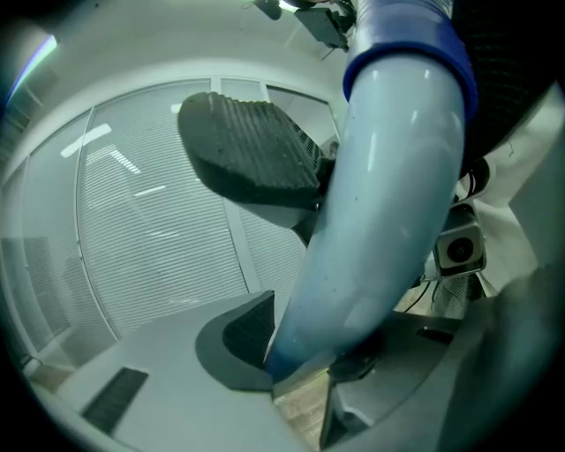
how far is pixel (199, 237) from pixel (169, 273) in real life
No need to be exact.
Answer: 32 cm.
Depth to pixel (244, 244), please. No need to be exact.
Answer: 92 cm.
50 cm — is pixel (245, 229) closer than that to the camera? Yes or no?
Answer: No.
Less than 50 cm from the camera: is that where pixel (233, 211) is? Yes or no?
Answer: No.
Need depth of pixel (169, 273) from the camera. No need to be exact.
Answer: 69 cm.
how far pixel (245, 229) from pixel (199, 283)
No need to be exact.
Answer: 50 cm.
